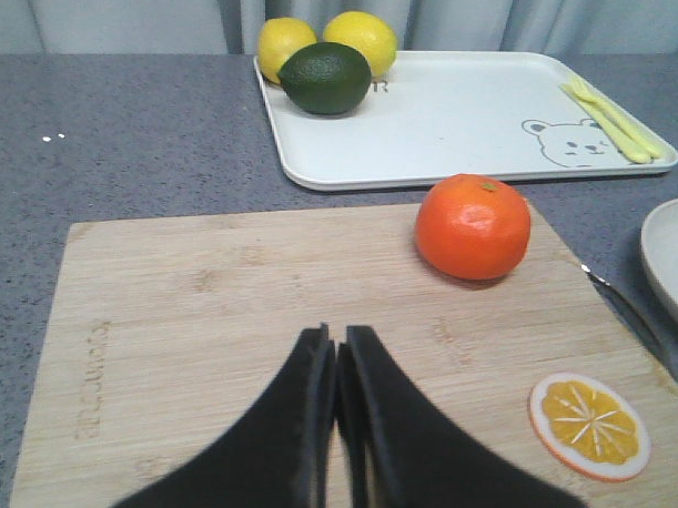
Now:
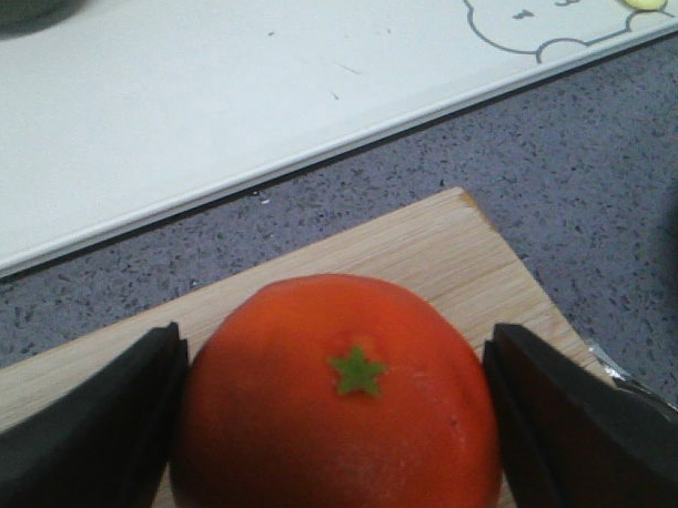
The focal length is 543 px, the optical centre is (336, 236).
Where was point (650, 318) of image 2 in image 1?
[610, 267]
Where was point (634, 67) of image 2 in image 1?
[627, 184]
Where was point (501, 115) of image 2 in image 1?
[551, 188]
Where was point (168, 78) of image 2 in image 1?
[392, 145]
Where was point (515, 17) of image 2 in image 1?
[566, 153]
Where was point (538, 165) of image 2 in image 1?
[567, 208]
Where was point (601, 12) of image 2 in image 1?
[613, 159]
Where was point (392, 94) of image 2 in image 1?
[497, 169]
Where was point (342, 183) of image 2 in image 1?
hidden
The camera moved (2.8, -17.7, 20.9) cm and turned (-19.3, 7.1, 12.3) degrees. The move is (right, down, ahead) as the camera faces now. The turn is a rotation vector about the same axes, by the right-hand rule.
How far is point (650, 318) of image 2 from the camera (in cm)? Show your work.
Match in image 1: (610, 267)
Lens distortion: small
Corrected for the turn = (610, 267) rotated by (19.3, -7.1, -12.3) degrees = (523, 31)
Shift in y = 31 - 318 = -287 px
Pixels from centre = 31 - 236 = -205 px
Depth = (focal length × move down - pixels from centre × move ahead) / shift = (543 × (-17.7) - (-205) × 20.9) / (-287) = (-9611.1 - (-4284.5)) / (-287) = -5326.6 / (-287) = 18.6 cm
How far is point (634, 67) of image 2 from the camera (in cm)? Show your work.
Match in image 1: (627, 184)
Lens distortion: small
Corrected for the turn = (627, 184) rotated by (19.3, -7.1, -12.3) degrees = (534, -64)
Shift in y = -64 - 67 = -131 px
Pixels from centre = -64 - 236 = -300 px
Depth = (focal length × move down - pixels from centre × move ahead) / shift = (543 × (-17.7) - (-300) × 20.9) / (-131) = (-9611.1 - (-6270)) / (-131) = -3341.1 / (-131) = 25.5 cm
